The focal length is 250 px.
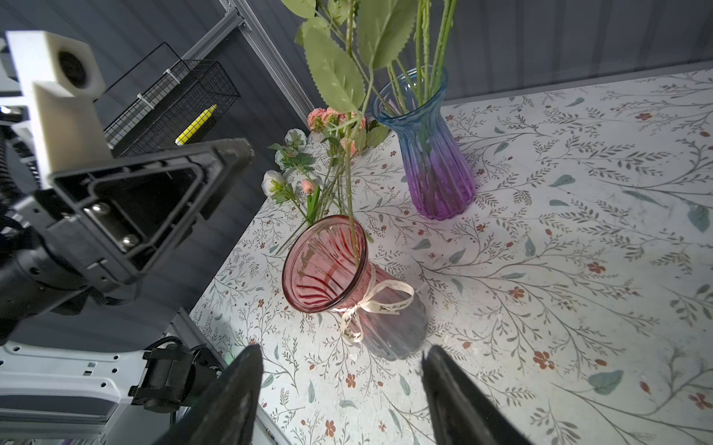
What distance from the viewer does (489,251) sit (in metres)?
0.378

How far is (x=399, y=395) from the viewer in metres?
0.338

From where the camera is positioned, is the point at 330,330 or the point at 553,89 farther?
the point at 553,89

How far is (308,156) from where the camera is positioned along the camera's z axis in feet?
2.615

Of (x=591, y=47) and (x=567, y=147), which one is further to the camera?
(x=591, y=47)

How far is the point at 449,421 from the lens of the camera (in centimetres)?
7.6

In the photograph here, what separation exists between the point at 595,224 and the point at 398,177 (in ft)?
1.074

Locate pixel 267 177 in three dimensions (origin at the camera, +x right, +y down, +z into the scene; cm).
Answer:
(-23.2, -11.3, 76.6)

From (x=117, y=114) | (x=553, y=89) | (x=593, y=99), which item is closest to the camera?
(x=593, y=99)

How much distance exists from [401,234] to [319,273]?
23.5cm

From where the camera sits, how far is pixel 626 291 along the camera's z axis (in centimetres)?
28.1

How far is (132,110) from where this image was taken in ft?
1.882

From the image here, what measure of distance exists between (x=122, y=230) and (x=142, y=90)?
0.640 meters

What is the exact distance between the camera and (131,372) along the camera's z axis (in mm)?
387

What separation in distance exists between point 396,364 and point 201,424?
1.164 feet

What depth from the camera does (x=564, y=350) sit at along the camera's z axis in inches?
11.06

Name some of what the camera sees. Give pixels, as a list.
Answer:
- pink glass vase [328, 265]

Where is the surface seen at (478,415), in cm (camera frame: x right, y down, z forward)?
(3.3, 4.5, 6.1)
